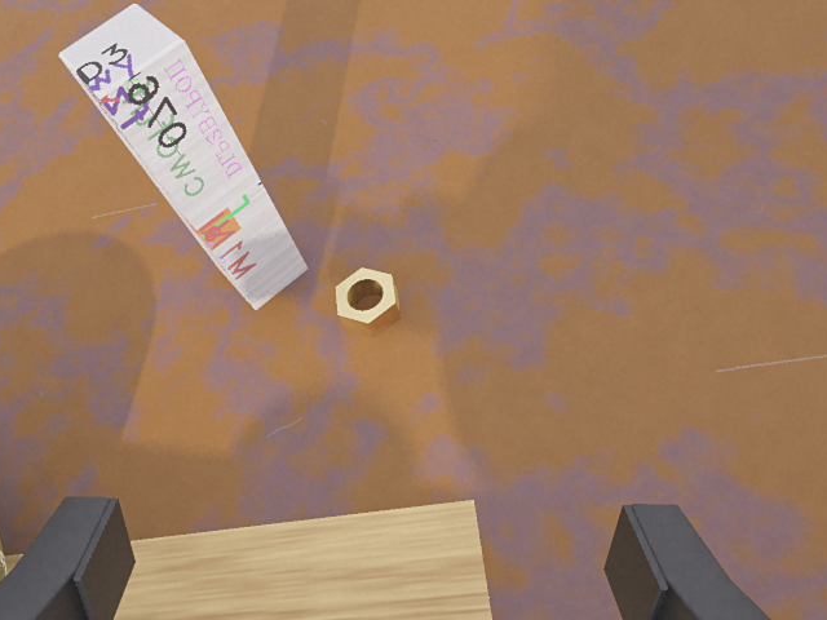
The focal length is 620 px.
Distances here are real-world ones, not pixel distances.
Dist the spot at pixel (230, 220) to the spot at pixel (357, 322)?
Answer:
around 0.051m
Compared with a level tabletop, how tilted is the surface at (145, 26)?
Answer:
around 0 degrees
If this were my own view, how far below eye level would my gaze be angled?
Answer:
around 57 degrees
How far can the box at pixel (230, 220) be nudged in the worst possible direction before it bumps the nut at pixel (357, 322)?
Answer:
around 0.021m
